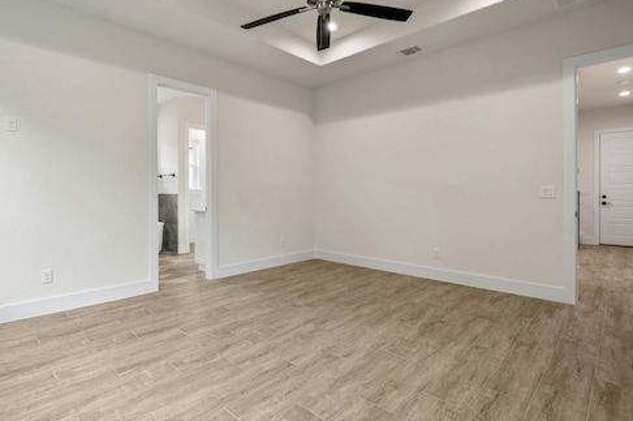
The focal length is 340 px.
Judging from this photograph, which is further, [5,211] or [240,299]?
[240,299]

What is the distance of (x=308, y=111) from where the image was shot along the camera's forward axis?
19.0 ft

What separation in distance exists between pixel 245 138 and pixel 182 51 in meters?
1.38

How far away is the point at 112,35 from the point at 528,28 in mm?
4485

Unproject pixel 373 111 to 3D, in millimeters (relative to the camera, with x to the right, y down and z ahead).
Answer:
(825, -1504, 5177)

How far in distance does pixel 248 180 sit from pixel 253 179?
0.33 feet

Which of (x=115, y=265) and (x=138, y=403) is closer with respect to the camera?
(x=138, y=403)

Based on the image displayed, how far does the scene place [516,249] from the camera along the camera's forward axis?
407cm

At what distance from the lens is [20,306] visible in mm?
2790

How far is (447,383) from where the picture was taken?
2.17 m

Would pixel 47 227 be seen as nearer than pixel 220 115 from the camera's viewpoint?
Yes

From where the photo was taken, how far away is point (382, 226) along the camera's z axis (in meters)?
5.15

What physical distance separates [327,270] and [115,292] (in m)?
2.81

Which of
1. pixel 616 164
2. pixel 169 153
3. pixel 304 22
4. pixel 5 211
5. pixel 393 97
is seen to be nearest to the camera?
pixel 5 211

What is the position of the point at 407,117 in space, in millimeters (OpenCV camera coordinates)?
(1232, -1300, 4841)

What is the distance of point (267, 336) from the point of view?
2.71 meters

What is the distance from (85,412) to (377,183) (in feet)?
14.2

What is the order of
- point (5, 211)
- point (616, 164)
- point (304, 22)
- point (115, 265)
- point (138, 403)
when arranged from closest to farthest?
1. point (138, 403)
2. point (5, 211)
3. point (115, 265)
4. point (304, 22)
5. point (616, 164)

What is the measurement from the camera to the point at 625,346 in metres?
2.80

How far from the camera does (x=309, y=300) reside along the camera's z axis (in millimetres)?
3651

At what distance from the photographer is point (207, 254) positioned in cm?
441

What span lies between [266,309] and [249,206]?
1.91 m

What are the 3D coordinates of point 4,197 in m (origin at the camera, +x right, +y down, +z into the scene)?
(-2.74, -0.11, 2.69)
